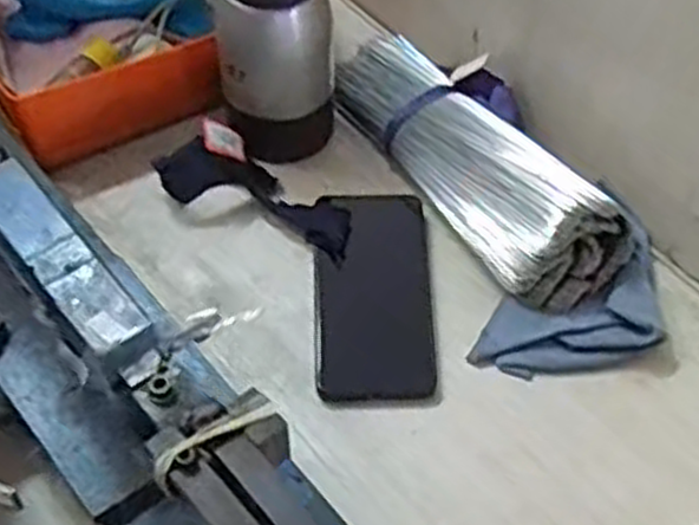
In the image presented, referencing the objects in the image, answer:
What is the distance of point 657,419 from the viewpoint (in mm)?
557

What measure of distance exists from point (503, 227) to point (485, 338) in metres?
0.074

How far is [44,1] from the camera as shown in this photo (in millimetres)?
755

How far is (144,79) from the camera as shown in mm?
668

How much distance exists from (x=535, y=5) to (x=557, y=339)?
9.47 inches

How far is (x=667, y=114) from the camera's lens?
1.928ft

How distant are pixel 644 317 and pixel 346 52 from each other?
31.2 centimetres

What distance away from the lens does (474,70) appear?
67.1 centimetres

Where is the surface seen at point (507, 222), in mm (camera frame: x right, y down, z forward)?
(105, -24, 594)

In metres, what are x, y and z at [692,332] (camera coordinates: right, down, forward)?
(0.233, 0.048, 0.596)

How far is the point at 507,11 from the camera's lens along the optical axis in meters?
0.675

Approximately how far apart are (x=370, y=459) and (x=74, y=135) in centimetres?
32.2

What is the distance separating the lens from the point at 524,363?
1.893 ft

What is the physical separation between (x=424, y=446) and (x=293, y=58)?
27.9 cm

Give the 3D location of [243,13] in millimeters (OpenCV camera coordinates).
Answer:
(-67, -158, 612)

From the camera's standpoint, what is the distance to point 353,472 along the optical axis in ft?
1.750

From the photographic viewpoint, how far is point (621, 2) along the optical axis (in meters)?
0.587
